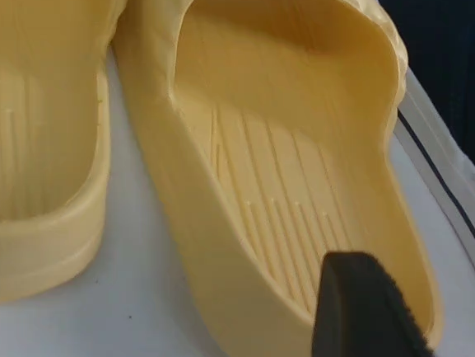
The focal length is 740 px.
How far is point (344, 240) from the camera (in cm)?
24.7
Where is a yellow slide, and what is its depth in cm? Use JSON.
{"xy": [261, 52], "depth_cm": 29.9}
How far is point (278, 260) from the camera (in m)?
0.230
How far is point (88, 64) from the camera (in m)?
0.252
